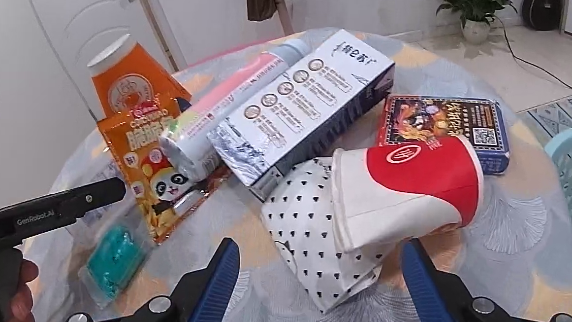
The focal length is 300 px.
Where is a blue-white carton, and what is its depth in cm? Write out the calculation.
Position in the image: (314, 97)
Edges: (280, 74), (330, 141)
Size in pixels = √((330 - 280)² + (141 - 74)²) = 84 px
Real size ≈ 6.1 cm
Distance = focal length × real size / size in pixels = 300 × 6.1 / 84 = 21.8 cm
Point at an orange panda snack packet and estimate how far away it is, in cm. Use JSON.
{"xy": [157, 171], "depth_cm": 22.6}
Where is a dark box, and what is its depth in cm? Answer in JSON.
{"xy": [447, 127], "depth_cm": 19.7}
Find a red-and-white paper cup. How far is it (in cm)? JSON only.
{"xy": [408, 186], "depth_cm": 13.9}
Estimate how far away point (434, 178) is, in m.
0.14
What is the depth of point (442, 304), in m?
0.08
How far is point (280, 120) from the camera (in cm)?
19.6
